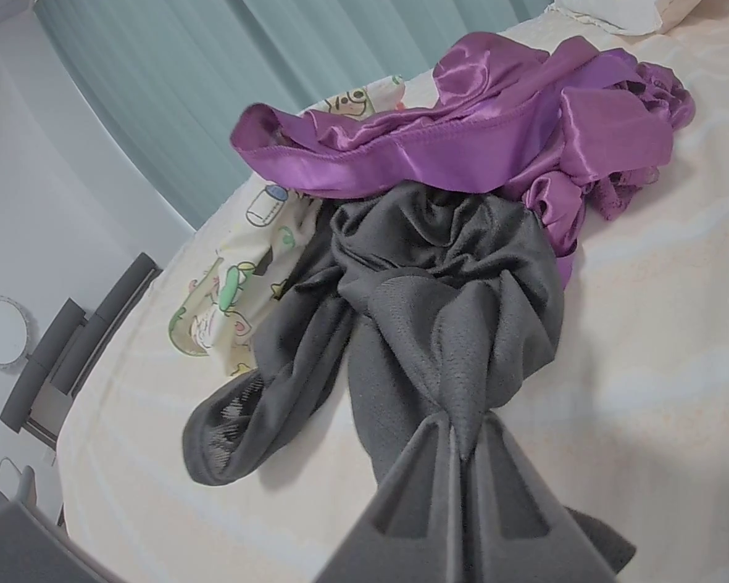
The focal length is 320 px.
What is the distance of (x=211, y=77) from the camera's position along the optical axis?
1.579 m

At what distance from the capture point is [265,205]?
0.229 meters

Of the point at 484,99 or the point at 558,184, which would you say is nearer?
the point at 558,184

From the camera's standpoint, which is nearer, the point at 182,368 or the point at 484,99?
the point at 484,99

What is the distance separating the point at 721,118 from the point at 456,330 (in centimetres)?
23.5

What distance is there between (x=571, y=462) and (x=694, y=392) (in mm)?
52

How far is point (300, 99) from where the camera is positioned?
4.987ft

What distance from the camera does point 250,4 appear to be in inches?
46.48

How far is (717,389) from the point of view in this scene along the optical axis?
6.5cm

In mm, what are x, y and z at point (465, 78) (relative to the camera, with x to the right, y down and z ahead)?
(64, -150, 187)

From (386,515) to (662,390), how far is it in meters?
0.103

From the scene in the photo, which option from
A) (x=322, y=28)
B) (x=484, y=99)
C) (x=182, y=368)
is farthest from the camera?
(x=322, y=28)

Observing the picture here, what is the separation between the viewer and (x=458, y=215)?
0.534ft

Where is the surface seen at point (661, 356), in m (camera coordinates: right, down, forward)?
(0.108, 0.029, 0.087)

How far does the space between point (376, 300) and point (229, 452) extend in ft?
0.382

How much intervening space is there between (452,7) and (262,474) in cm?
149.6

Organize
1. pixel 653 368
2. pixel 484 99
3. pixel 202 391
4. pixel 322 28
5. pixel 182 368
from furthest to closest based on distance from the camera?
pixel 322 28
pixel 182 368
pixel 202 391
pixel 484 99
pixel 653 368

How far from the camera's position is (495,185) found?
0.487 ft

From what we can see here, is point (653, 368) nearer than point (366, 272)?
Yes

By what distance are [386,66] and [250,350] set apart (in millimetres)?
1437

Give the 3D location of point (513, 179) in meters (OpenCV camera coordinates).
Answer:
(0.075, -0.057, 0.145)

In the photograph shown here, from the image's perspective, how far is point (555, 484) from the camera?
9.2 cm

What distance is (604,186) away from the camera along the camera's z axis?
126mm
